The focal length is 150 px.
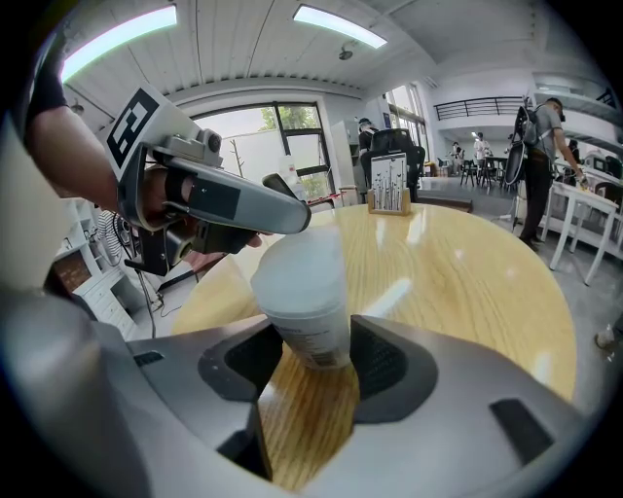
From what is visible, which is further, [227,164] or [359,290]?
[227,164]

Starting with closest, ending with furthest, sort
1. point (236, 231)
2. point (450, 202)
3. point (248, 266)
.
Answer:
point (236, 231), point (248, 266), point (450, 202)

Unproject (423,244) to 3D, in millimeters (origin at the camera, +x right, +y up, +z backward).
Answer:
(167, -1, -197)

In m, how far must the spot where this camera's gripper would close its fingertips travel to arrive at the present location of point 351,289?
0.073

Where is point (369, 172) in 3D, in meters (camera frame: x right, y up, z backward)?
(0.447, 0.599, -1.114)

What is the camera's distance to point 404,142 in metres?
0.866

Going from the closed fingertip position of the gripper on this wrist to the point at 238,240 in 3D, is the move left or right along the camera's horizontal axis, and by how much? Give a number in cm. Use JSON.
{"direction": "left", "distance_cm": 7.5}

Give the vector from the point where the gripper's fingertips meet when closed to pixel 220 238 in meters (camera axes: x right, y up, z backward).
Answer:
(-0.095, 0.059, -0.034)

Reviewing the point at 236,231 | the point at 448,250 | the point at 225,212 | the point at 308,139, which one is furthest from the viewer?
the point at 308,139

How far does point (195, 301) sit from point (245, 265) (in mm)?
114

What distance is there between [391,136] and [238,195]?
1239 millimetres

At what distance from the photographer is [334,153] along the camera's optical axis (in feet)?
9.254

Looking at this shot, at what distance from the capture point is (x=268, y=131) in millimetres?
2361

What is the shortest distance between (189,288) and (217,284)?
8.548ft

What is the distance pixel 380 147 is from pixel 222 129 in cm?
276.6

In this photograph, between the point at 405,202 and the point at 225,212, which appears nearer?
the point at 225,212

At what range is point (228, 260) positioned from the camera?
311 mm

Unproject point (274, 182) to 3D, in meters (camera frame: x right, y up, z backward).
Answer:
(-0.364, 0.539, -1.194)

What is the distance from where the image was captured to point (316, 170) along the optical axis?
10.157 ft

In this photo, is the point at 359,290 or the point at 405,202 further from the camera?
the point at 405,202

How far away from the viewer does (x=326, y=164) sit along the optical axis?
3144 millimetres

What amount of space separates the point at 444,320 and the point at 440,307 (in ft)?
0.047

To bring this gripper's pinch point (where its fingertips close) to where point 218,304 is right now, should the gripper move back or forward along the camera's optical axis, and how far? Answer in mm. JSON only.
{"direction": "forward", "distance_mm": 72}

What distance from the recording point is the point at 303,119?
2.566 metres

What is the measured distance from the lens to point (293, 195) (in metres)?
1.205

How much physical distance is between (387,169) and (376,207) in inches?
3.96

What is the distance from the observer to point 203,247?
0.454 ft
